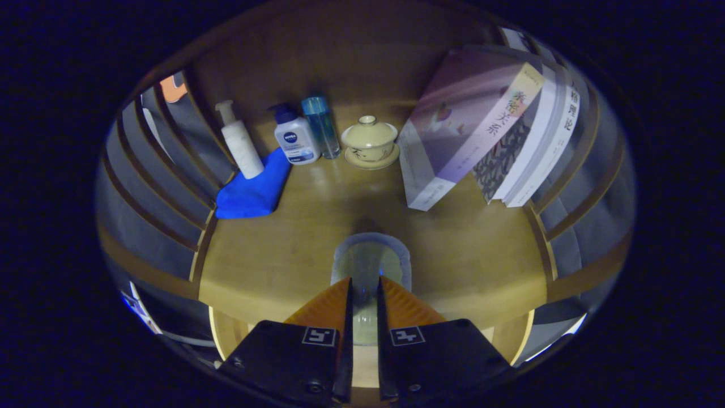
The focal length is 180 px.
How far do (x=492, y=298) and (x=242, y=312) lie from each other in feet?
1.040

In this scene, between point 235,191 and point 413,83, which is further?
point 235,191

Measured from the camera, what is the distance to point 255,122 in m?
0.253

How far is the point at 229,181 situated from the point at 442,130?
1.256 ft

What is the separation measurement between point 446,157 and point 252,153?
12.37 inches

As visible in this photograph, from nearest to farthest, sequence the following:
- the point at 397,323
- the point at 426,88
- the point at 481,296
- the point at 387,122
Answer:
the point at 397,323
the point at 481,296
the point at 426,88
the point at 387,122

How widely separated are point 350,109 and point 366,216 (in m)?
0.199

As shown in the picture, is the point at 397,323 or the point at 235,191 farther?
the point at 235,191

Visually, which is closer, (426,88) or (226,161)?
(426,88)

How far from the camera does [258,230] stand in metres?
0.237

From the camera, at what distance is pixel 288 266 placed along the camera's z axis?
201 millimetres

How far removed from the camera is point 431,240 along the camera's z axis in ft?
0.667

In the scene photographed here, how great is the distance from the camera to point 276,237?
0.228 meters

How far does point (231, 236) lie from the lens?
9.21 inches

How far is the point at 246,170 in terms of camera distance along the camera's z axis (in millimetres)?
279

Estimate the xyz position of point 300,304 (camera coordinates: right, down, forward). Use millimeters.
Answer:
(-77, 128, 169)

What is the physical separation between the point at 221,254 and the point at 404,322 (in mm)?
292

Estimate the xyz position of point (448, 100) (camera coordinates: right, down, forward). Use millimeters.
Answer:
(91, -137, 155)

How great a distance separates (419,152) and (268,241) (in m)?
0.246

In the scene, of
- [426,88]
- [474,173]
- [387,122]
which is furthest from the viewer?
[387,122]

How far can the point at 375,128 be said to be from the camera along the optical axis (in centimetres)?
24.0

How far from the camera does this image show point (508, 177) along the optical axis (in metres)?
0.169

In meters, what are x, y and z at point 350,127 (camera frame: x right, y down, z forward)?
(-0.026, -0.143, 0.262)
